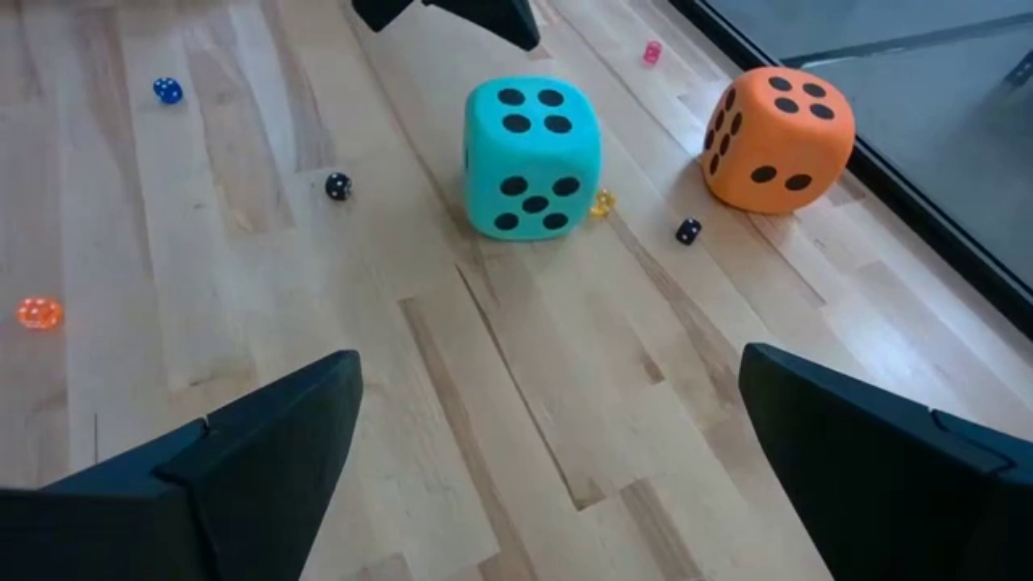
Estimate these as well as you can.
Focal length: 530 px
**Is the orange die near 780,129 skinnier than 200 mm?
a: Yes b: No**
a: Yes

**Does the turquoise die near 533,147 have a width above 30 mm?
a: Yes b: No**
a: Yes

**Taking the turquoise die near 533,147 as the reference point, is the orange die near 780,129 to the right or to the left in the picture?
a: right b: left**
a: right

